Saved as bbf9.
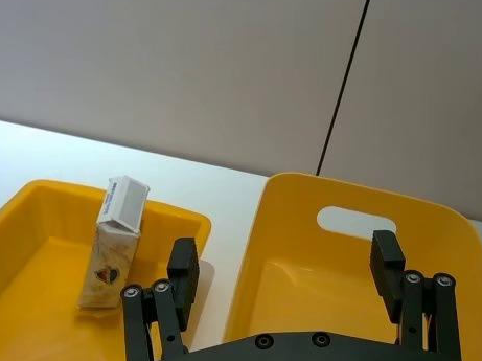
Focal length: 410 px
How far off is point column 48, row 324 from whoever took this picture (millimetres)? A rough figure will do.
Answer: about 361 mm
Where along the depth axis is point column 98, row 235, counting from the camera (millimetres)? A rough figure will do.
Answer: about 322 mm
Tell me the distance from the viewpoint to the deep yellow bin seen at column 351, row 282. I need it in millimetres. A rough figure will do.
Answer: about 443 mm
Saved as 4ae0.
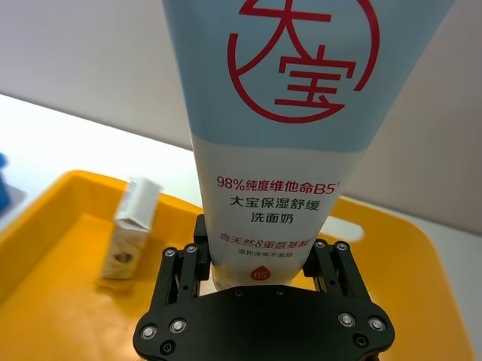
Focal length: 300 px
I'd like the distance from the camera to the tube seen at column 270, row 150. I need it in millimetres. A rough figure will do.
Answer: about 86 mm
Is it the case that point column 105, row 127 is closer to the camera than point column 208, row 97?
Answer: no
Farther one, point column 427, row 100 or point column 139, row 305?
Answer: point column 427, row 100
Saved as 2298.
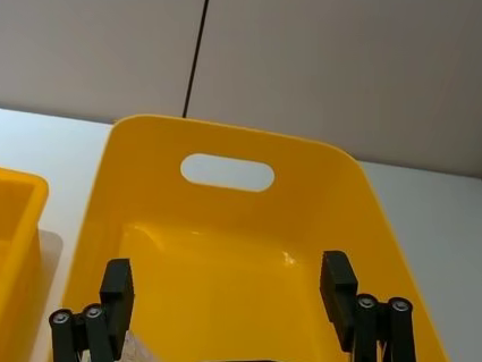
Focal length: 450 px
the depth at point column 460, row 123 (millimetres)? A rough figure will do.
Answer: about 569 mm
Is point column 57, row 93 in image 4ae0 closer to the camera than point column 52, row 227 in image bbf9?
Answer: no
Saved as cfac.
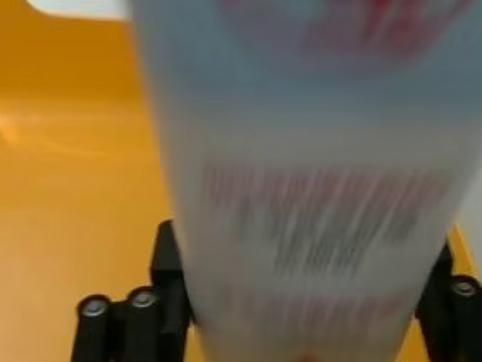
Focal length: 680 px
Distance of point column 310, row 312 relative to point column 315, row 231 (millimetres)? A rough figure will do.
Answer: about 27 mm
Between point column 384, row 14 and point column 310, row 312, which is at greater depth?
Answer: point column 310, row 312
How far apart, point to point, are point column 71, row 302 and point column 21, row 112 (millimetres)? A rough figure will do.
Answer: about 105 mm
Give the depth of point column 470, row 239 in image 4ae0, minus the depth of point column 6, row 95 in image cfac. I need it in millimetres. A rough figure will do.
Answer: 181 mm
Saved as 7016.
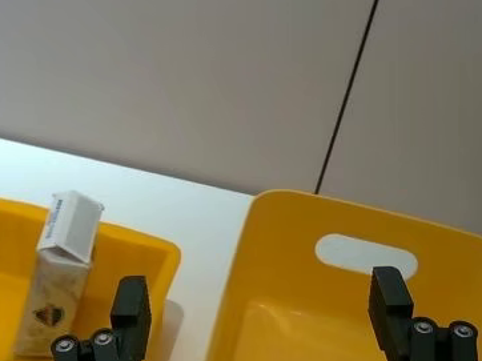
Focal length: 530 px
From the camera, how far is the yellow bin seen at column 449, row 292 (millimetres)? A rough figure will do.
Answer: about 415 mm
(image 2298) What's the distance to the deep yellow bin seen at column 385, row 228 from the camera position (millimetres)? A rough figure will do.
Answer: about 315 mm
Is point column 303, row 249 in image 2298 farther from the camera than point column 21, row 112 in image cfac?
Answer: yes
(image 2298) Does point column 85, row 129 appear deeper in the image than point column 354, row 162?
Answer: yes
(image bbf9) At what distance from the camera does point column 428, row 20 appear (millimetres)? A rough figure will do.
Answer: about 434 mm
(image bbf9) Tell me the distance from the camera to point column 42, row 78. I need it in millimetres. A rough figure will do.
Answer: about 553 mm
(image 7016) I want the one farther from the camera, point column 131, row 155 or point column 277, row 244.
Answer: point column 131, row 155
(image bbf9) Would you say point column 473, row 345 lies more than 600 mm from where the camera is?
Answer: no
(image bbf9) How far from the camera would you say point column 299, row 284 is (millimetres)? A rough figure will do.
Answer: about 435 mm
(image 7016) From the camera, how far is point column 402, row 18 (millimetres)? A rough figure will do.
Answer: about 462 mm
